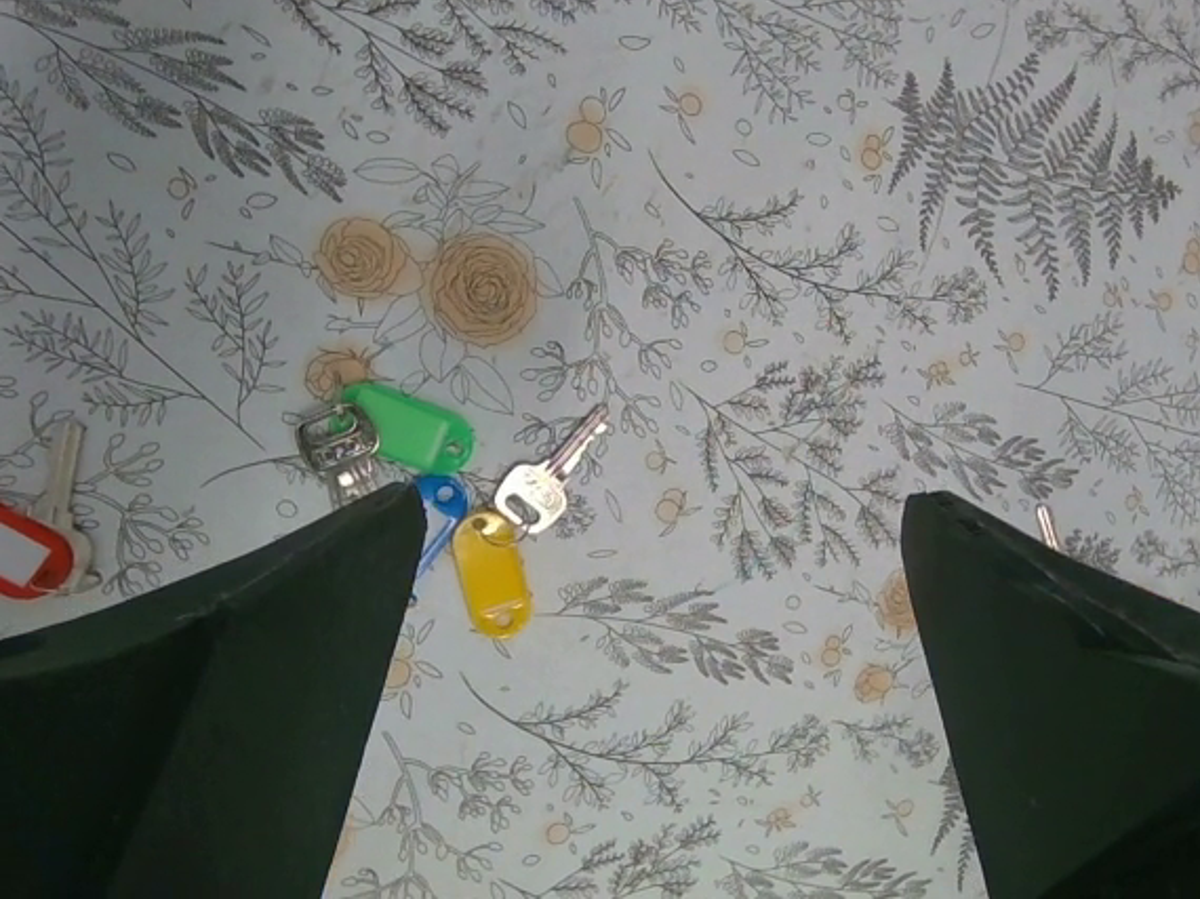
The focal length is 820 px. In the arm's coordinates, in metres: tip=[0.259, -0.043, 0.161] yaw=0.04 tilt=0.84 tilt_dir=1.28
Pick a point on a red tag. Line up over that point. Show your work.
Red tag: at (34, 552)
Where the gripper would land: (517, 416)
Gap right in the image ≈ -0.148 m
Gap up in the image ≈ -0.036 m
Image right, in the arm's axes = (cos(yaw), sin(yaw)) = (cos(0.04), sin(0.04)) = (0.999, 0.040)
Image up, in the arm's axes = (-sin(yaw), cos(yaw)) = (-0.040, 0.999)
Move = gap right × image right + gap up × image up = -0.148 × (0.999, 0.040) + (-0.036) × (-0.040, 0.999) = (-0.146, -0.042) m
Target = tip + move = (0.259, -0.043) + (-0.146, -0.042) = (0.113, -0.085) m
Length of the move = √((-0.146)² + (-0.042)²) = 0.152 m
Lined up before the move (within 0.02 m)? 0.152 ≥ 0.02, so no
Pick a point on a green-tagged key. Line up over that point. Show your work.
Green-tagged key: at (424, 436)
Where the gripper would land: (517, 416)
Gap right in the image ≈ -0.032 m
Gap up in the image ≈ -0.006 m
Image right, in the arm's axes = (cos(yaw), sin(yaw)) = (cos(0.04), sin(0.04)) = (0.999, 0.040)
Image up, in the arm's axes = (-sin(yaw), cos(yaw)) = (-0.040, 0.999)
Move = gap right × image right + gap up × image up = -0.032 × (0.999, 0.040) + (-0.006) × (-0.040, 0.999) = (-0.032, -0.007) m
Target = tip + move = (0.259, -0.043) + (-0.032, -0.007) = (0.227, -0.050) m
Length of the move = √((-0.032)² + (-0.007)²) = 0.033 m
Lined up before the move (within 0.02 m)? 0.033 ≥ 0.02, so no
